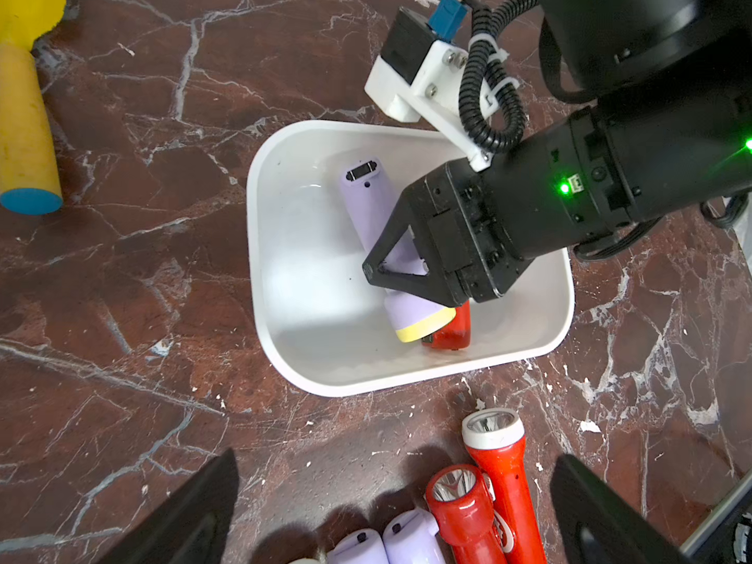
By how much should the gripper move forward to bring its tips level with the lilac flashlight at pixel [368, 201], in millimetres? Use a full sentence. In the gripper's forward direction, the gap from the tips to the lilac flashlight at pixel [368, 201] measures 169 mm.
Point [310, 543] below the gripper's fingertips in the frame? Yes.
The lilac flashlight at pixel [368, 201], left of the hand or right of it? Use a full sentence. To reach the lilac flashlight at pixel [368, 201], the hand has to go left.
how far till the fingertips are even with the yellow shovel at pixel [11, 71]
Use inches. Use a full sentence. For the fingertips to be even with the yellow shovel at pixel [11, 71], the arm must advance 6.9 in.
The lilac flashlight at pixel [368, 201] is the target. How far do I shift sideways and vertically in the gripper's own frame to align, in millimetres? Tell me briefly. The gripper should go 17 mm left and 22 mm up.
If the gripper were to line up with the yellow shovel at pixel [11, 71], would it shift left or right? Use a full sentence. Relative to the end effector, the yellow shovel at pixel [11, 71] falls on the left.
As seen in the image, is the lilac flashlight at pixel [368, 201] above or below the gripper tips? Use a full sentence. In the image, the lilac flashlight at pixel [368, 201] is above the gripper tips.
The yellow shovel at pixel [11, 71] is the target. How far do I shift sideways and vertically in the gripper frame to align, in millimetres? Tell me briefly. It's 229 mm left and 95 mm up.
